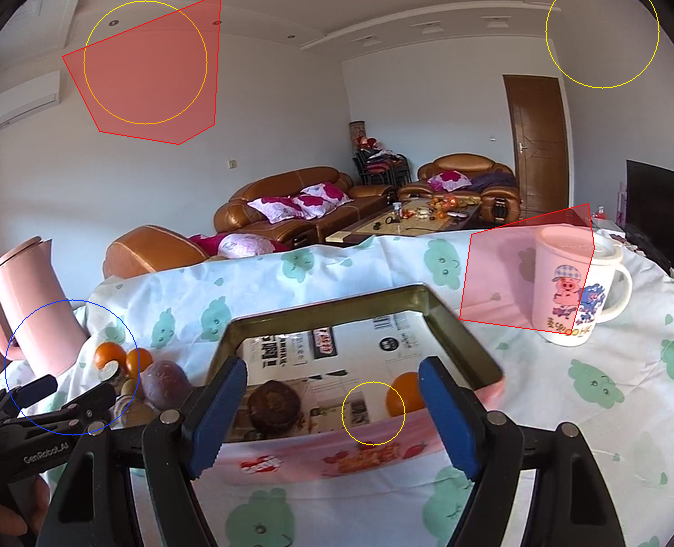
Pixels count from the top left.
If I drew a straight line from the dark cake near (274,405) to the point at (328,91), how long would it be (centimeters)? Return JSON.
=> {"result_cm": 467.7}
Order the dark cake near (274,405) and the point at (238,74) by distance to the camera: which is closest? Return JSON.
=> {"result": "dark cake near (274,405)"}
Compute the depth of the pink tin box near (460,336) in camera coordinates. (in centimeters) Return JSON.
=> {"result_cm": 20.4}
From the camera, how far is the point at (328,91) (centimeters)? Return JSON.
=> {"result_cm": 376.8}
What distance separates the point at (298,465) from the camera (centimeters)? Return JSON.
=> {"result_cm": 13.4}
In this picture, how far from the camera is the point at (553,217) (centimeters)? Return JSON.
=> {"result_cm": 311.0}
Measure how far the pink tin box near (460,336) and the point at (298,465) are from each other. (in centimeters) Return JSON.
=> {"result_cm": 15.3}
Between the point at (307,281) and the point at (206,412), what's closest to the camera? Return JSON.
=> {"result": "point at (206,412)"}
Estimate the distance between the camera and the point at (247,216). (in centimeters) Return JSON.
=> {"result_cm": 245.6}
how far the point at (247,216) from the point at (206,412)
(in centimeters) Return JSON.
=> {"result_cm": 257.4}
